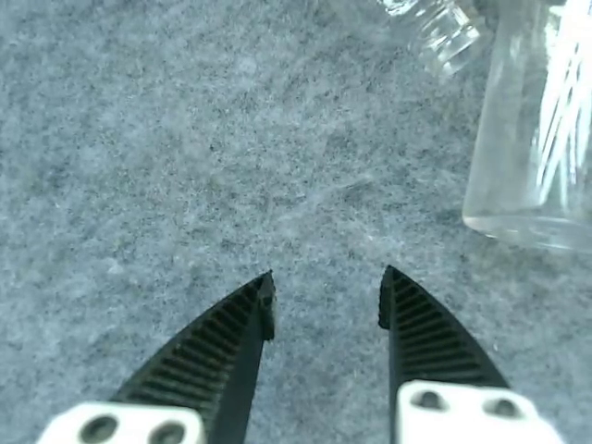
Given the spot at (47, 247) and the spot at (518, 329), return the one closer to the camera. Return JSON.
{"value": "spot at (518, 329)"}

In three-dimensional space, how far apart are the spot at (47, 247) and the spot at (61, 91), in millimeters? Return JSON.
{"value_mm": 59}

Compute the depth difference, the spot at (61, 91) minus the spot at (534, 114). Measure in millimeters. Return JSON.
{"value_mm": 29}

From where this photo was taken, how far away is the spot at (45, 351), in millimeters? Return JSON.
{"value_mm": 150}

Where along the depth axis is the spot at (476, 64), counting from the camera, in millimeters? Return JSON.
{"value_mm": 135}

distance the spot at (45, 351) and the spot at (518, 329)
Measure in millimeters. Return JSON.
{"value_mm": 159}

